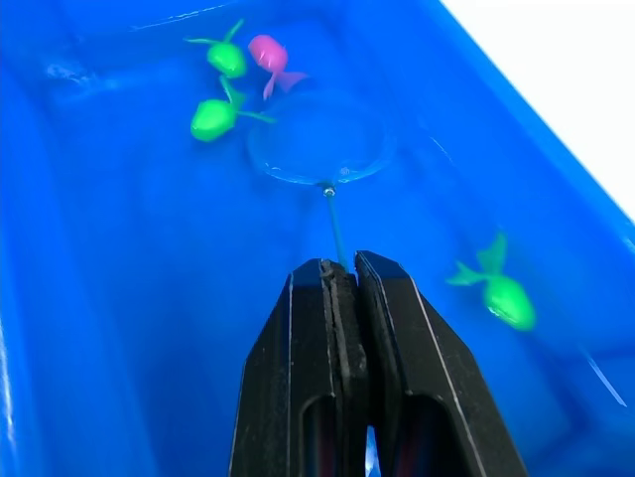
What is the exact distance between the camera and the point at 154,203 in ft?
0.579

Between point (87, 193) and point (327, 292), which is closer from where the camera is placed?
point (327, 292)

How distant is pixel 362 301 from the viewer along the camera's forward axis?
0.075 m

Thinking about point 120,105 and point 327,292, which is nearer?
point 327,292

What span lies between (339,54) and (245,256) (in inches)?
5.09

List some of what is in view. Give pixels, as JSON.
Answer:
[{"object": "net", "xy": [319, 138]}]

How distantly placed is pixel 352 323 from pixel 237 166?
13.4 centimetres

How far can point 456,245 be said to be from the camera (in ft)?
0.582

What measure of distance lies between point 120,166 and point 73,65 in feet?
0.209

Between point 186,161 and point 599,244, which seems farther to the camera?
point 186,161

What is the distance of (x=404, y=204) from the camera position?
7.34 inches

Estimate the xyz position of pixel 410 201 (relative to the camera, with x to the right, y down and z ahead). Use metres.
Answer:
(0.045, -0.016, 0.187)

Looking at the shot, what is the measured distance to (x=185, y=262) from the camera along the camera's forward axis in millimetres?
165

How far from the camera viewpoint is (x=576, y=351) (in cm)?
15.1

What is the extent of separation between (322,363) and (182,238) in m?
0.128

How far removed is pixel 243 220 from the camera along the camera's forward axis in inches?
6.92

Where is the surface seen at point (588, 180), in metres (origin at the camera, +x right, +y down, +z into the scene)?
(0.097, -0.020, 0.136)

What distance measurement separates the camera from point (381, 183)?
0.620 ft
